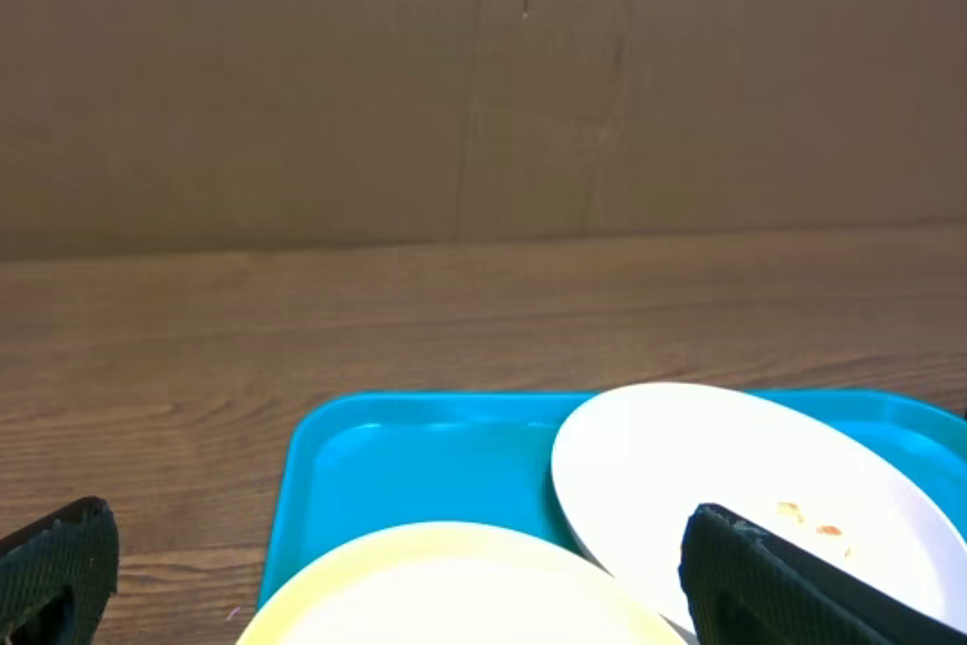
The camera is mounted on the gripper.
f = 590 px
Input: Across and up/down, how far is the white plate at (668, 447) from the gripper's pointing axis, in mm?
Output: right 156, then down 143
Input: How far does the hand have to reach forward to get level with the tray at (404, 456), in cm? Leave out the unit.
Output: 20.1
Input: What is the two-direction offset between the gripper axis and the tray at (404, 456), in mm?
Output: right 2, then down 148
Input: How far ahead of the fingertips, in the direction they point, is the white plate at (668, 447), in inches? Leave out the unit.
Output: 8.0
